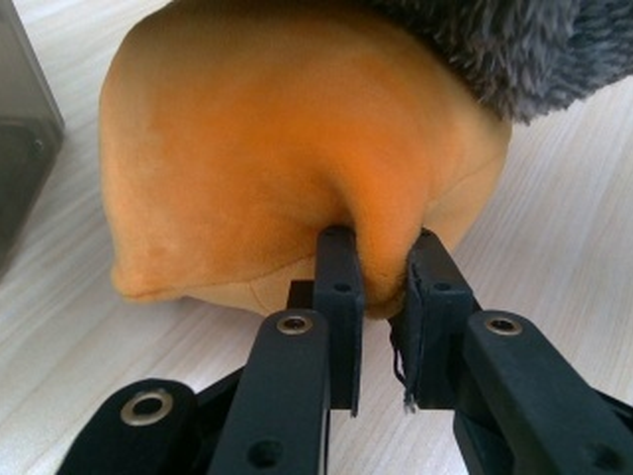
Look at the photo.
The orange plush at x=283, y=157 — depth? Roughly is fine. Don't use digits. nine centimetres
Where along the depth axis is point x=52, y=153, counting from the camera? Roughly is fine. Don't use digits. twenty-two centimetres
If I'm looking through this camera, how far away is point x=386, y=287? Roughly is fine. Don't use digits. nine centimetres
If I'm looking through this camera, how far away is point x=107, y=157? Roughly is fine. Don't use digits. eleven centimetres
Guess how far point x=315, y=139 is from the lens. Roughly is fine. Don't use digits. nine centimetres
distance from camera to point x=135, y=329? Roughly is fine. Don't use digits. seventeen centimetres
Determine whether point x=36, y=377 is positioned farther from the camera than point x=44, y=94. Return a boolean. false
Let me check the distance from the orange plush at x=283, y=157 to point x=52, y=153. Roughly is fine. Don't use digits. eighteen centimetres
